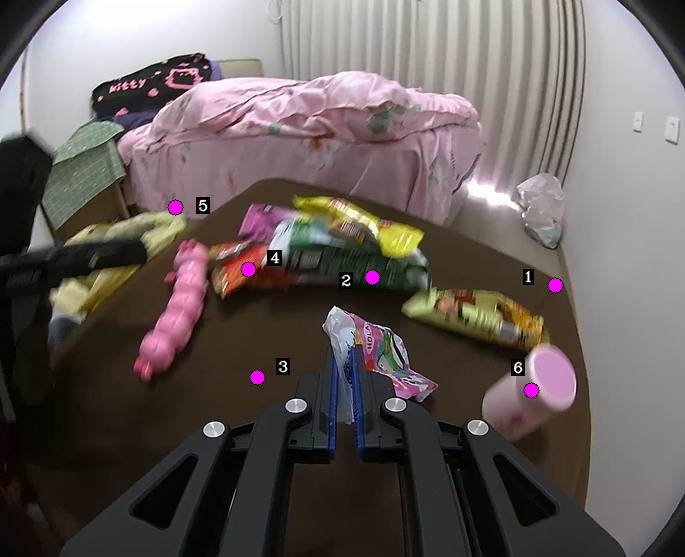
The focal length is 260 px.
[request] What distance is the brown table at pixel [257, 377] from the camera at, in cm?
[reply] 18.5 cm
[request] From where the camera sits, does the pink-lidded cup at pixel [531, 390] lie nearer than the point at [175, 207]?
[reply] yes
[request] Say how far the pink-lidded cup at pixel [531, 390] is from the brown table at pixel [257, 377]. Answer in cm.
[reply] 19.5 cm
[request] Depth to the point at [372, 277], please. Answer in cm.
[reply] 25.5 cm
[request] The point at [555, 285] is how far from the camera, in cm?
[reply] 31.6 cm
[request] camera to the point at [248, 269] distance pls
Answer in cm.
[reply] 23.0 cm
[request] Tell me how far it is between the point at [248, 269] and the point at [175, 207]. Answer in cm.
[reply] 101.4 cm
